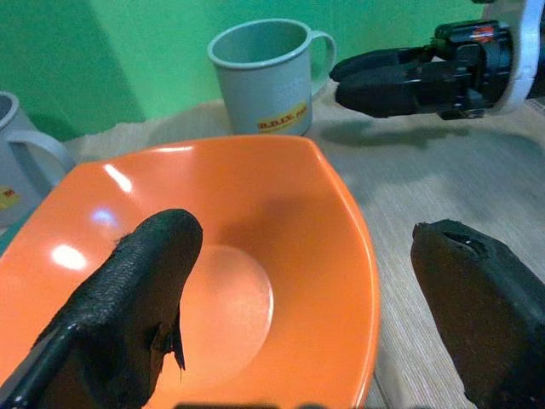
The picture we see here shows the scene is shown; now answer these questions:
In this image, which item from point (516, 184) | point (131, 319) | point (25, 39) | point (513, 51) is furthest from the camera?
point (25, 39)

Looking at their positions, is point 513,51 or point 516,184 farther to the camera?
point 516,184

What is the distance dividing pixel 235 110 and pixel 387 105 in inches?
5.09

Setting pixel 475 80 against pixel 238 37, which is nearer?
pixel 475 80

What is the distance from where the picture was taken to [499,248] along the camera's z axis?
0.075 meters

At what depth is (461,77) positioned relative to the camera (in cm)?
20.7

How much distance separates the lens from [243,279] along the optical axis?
21.2cm

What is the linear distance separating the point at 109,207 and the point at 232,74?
13.4 cm

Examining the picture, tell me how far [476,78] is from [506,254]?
7.08 inches

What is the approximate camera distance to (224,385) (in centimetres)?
17.2

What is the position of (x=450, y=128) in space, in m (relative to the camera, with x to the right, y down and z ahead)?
(0.154, -0.069, 0.299)

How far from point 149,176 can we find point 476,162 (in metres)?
0.245

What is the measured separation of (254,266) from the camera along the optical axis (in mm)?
216

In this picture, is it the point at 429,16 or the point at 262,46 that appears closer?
the point at 262,46

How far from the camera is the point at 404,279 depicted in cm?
21.1

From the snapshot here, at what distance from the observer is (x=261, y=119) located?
0.291m

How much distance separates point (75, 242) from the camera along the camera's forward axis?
0.206 metres

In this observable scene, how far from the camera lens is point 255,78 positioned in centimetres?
26.3

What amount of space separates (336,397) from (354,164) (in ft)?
0.652

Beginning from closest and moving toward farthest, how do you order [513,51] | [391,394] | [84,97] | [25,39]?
[391,394] → [513,51] → [25,39] → [84,97]

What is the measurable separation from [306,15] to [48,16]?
0.742ft

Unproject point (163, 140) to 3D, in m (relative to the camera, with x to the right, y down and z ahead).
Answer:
(-0.110, -0.067, 0.344)

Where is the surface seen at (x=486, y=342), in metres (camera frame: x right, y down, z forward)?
(0.042, 0.027, 0.068)
